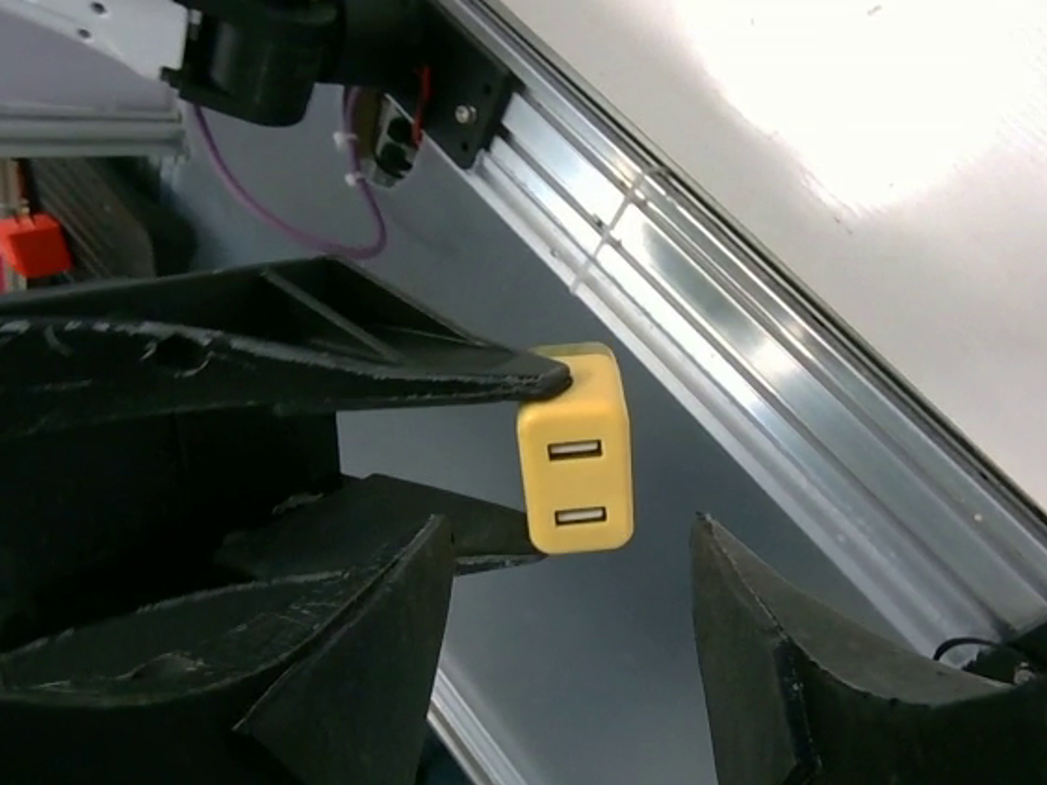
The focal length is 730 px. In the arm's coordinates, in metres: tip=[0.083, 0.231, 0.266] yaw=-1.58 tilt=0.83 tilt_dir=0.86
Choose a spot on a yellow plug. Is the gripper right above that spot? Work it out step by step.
Yellow plug: at (572, 437)
Spot straight below the gripper: (944, 322)
Error right in the image ≈ -0.015 m
Error up in the image ≈ 0.011 m (measured parallel to the ground, though from here the point appears below the landing spot)
Image right, in the arm's axes = (cos(yaw), sin(yaw)) = (cos(-1.58), sin(-1.58)) = (-0.009, -1.000)
Image up, in the arm's axes = (-sin(yaw), cos(yaw)) = (1.000, -0.009)
Move = error right × image right + error up × image up = -0.015 × (-0.009, -1.000) + 0.011 × (1.000, -0.009) = (0.011, 0.015) m
New position = tip + move = (0.083, 0.231) + (0.011, 0.015) = (0.094, 0.246) m
Distance to move = √(0.011² + 0.015²) = 0.019 m
Lined up (within 0.02 m)? 0.019 < 0.02, so yes
